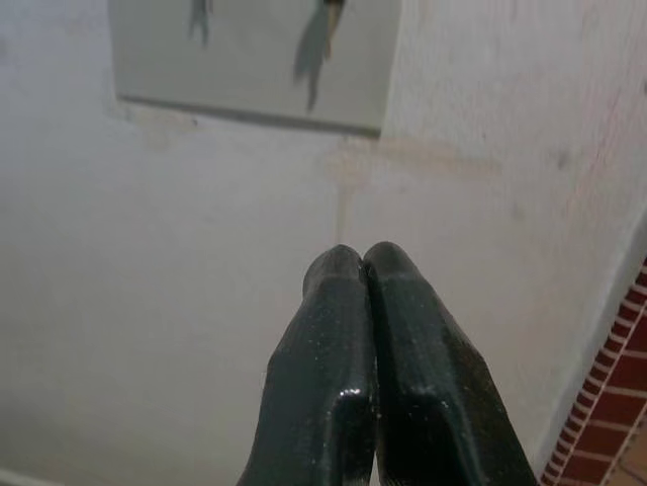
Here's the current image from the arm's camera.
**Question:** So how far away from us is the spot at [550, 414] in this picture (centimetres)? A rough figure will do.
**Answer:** 49 centimetres.

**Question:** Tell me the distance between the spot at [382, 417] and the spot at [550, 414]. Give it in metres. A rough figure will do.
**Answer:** 0.54 metres.

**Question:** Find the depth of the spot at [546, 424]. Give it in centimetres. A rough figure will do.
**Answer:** 50 centimetres.

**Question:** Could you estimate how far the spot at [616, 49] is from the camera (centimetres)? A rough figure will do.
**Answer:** 35 centimetres.

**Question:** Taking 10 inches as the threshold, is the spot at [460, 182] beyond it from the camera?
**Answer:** Yes.

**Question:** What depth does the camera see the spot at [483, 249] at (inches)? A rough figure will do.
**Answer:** 17 inches.

